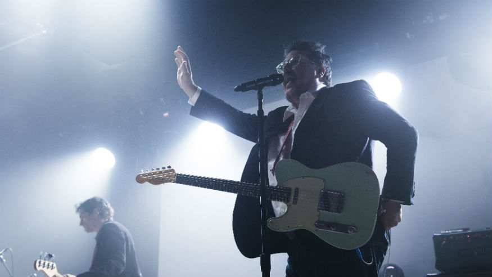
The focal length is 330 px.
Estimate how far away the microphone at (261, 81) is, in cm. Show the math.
Opposite edges: (235, 91), (283, 76)
True size across the line of sight ≈ 30.4 cm
Apparent size = √((283 - 235)² + (91 - 76)²) = 50 px
Depth = focal length × true size / apparent size = 330 × 30.4 / 50 = 200.6 cm
